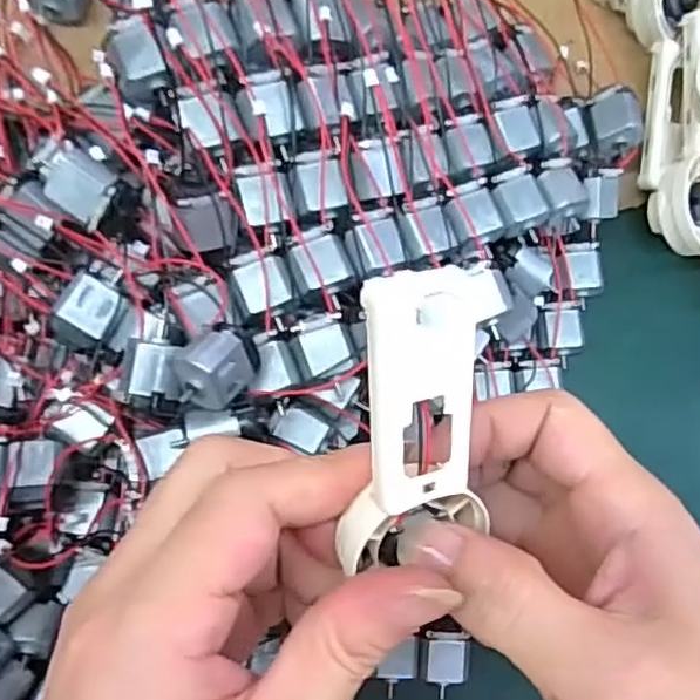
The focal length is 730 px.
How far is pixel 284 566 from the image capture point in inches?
7.75

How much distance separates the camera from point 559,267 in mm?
297

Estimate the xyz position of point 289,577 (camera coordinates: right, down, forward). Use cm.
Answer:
(-1.5, 6.2, 19.7)

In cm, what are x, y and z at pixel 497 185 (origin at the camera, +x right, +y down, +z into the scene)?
(5.7, -5.8, 27.3)

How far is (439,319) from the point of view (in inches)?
6.17

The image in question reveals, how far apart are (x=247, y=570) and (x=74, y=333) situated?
0.376 ft

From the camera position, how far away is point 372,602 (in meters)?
0.163

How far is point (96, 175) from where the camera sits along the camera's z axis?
24.9 centimetres

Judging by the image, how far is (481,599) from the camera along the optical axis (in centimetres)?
16.3

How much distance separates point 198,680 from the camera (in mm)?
155

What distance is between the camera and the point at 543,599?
0.523 feet

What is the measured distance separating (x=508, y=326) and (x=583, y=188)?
0.203 feet

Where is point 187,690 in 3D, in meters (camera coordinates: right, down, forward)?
(-0.033, 0.072, 0.153)

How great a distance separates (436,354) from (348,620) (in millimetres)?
64

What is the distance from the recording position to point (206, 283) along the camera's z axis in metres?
0.249

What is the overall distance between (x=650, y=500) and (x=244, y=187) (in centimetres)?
16.1

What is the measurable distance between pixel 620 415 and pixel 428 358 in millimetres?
200
